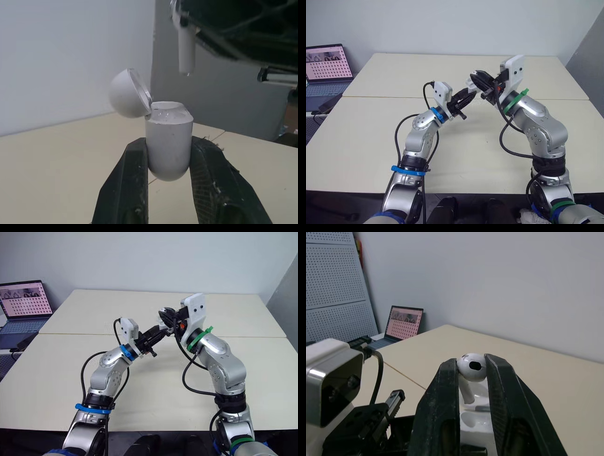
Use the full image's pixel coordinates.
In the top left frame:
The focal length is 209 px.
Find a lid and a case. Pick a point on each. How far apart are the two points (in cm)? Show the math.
Lid: at (129, 100), depth ≈ 8.0 cm
Case: at (167, 141), depth ≈ 8.1 cm
Offset in the image plane ≈ 2.2 cm
Depth offset = 8.1 − 8.0 = 0.1 cm
Total distance = √(offset in the image plane² + depth offset²) = √(2.2² + 0.1²) = 2.2 cm
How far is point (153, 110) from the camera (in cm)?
8.5
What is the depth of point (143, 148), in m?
0.083
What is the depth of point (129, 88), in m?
0.079
